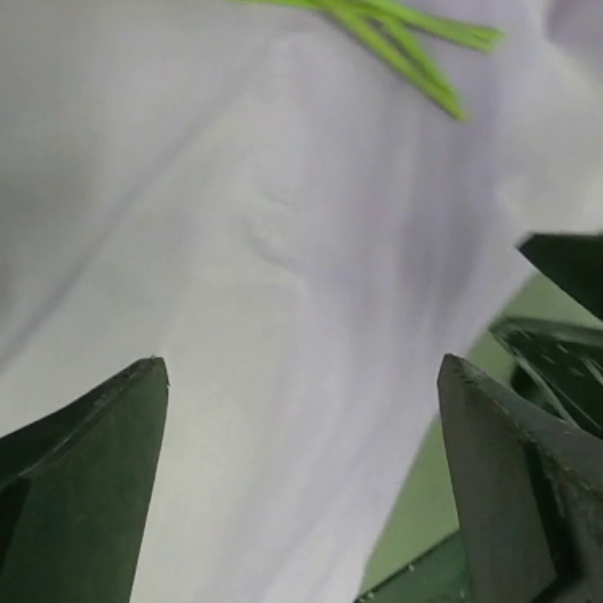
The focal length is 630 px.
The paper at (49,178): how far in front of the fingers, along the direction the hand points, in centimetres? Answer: approximately 4.2 cm
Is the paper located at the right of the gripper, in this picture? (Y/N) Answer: N
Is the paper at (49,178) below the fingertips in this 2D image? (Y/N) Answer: N
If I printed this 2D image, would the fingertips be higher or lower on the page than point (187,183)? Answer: lower
